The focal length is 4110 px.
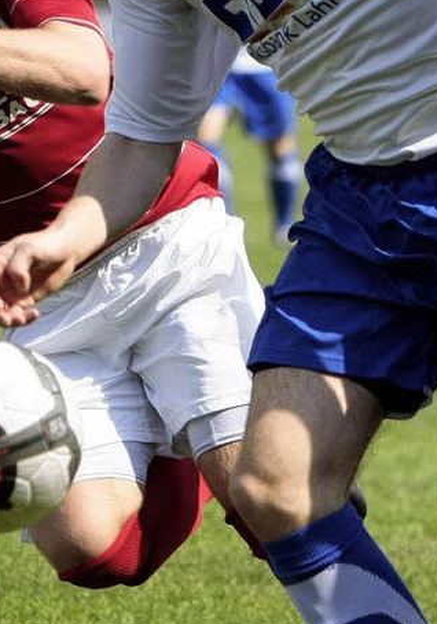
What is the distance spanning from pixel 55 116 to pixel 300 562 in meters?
2.36

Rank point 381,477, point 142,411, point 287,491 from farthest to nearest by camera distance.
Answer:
1. point 381,477
2. point 142,411
3. point 287,491

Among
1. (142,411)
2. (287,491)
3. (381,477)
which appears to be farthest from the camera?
(381,477)

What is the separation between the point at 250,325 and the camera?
34.1ft

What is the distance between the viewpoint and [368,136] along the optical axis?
8053 millimetres

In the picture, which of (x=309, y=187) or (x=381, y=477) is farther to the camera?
(x=381, y=477)

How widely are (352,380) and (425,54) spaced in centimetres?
66

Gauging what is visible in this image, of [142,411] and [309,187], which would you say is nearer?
[309,187]

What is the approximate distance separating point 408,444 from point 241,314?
7.27 meters

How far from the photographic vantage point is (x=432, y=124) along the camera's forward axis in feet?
26.1

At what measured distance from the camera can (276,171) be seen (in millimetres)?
29039

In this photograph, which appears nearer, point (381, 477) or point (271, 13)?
point (271, 13)

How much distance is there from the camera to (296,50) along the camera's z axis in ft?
26.5

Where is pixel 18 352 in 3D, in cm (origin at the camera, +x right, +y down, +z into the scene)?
(-41, 8, 842)

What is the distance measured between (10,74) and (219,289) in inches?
82.2

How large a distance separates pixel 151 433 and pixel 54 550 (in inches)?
24.6

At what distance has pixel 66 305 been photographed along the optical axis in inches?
407

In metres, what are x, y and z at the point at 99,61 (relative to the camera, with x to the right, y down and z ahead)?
(-0.26, -0.54, 8.81)

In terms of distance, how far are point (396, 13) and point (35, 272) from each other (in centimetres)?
94

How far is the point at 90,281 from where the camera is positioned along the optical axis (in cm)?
1029

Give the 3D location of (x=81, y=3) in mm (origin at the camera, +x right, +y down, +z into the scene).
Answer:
(-308, -696, 9265)

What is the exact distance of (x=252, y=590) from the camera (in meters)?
12.8

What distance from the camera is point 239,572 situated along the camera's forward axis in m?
13.4
